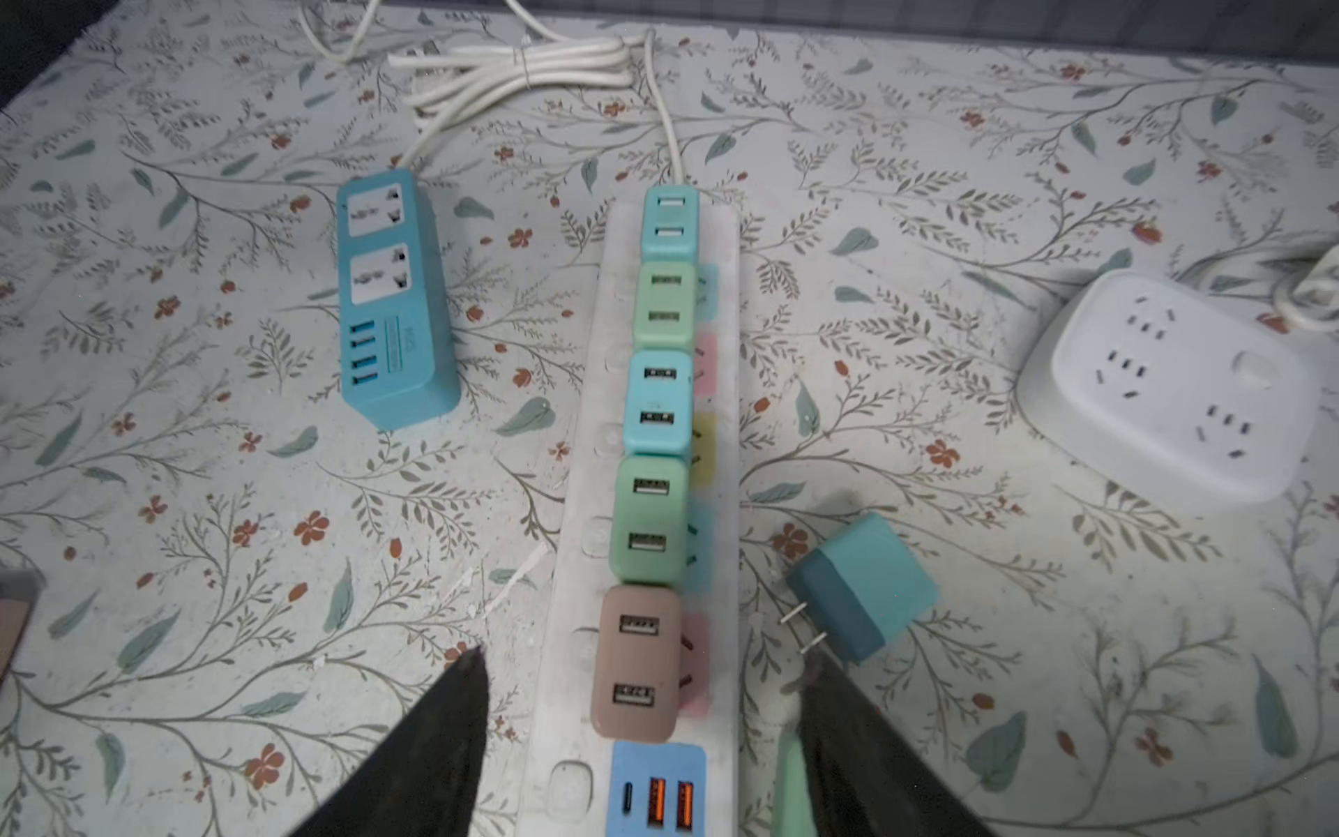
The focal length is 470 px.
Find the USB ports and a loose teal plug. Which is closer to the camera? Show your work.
USB ports: pixel (656, 797), depth ≈ 16.6 cm
Loose teal plug: pixel (865, 586), depth ≈ 19.2 cm
Comparison: 16.6 < 19.2
Answer: USB ports
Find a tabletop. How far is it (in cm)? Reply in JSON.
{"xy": [217, 508], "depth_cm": 25.2}
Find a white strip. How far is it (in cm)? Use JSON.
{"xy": [579, 552], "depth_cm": 20.3}
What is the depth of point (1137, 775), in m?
0.184
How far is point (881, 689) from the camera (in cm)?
20.0
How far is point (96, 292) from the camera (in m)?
0.319
